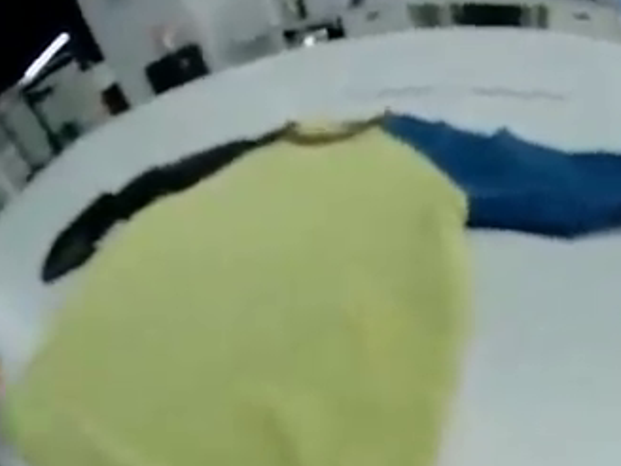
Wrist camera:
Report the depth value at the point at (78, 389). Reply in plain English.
Roughly 9.8 inches.
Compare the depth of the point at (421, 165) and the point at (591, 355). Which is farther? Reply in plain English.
The point at (421, 165) is further.
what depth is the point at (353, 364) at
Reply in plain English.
7.4 inches or so.
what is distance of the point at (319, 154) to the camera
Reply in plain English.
Approximately 15.7 inches.
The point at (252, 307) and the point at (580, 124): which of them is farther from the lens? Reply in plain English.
Probably the point at (580, 124).
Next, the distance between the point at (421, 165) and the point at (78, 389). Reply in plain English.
Looks like 12.8 inches.
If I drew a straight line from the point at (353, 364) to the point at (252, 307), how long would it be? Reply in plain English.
Approximately 3.3 inches.
